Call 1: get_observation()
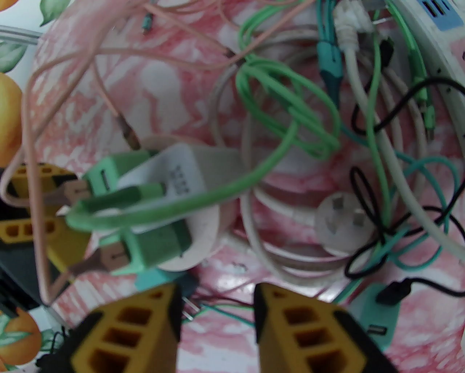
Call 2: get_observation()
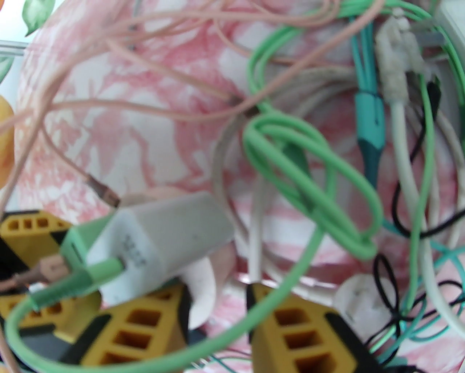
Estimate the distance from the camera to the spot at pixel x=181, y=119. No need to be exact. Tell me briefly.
About 15 cm from the camera.
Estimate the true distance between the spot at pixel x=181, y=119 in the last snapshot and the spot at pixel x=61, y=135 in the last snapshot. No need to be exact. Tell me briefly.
Close to 20 cm.
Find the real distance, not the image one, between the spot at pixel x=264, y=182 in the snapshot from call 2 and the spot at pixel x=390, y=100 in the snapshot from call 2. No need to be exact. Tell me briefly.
It's about 8 cm.
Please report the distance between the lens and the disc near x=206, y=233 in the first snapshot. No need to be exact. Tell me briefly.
It's about 15 cm away.
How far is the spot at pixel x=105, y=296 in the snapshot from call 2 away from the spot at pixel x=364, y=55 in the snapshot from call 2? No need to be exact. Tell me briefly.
Around 16 cm, point to point.
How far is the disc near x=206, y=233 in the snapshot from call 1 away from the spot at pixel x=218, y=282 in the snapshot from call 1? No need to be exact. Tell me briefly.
Roughly 6 cm.
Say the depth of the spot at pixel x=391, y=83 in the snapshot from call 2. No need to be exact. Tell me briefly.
Its depth is about 7 cm.
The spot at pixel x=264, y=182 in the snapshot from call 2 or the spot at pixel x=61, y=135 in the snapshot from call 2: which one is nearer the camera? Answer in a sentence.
That would be the spot at pixel x=264, y=182 in the snapshot from call 2.
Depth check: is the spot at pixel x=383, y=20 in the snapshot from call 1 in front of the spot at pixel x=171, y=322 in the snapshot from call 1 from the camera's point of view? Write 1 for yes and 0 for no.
0
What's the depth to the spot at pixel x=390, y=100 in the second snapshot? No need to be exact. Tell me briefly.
The depth is 7 cm.
